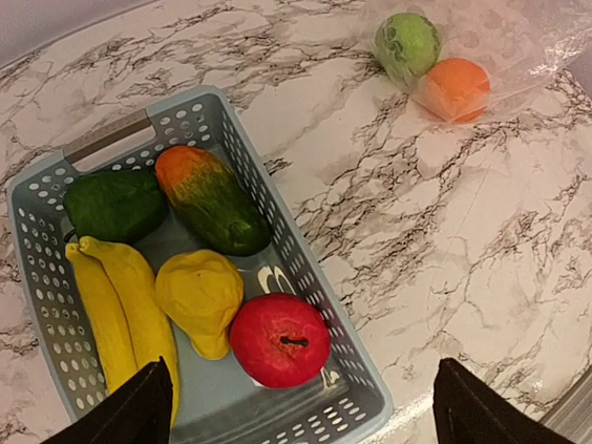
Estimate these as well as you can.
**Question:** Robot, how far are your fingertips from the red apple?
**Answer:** 15.1 cm

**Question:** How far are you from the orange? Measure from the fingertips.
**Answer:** 33.5 cm

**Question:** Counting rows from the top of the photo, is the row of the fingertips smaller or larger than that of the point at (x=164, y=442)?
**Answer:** smaller

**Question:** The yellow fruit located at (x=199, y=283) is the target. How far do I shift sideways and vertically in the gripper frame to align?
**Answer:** 7.0 cm to the left, then 6.6 cm down

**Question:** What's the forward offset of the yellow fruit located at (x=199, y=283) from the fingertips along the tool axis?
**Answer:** 12.9 cm

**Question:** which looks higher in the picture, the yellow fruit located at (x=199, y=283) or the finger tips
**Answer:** the yellow fruit located at (x=199, y=283)

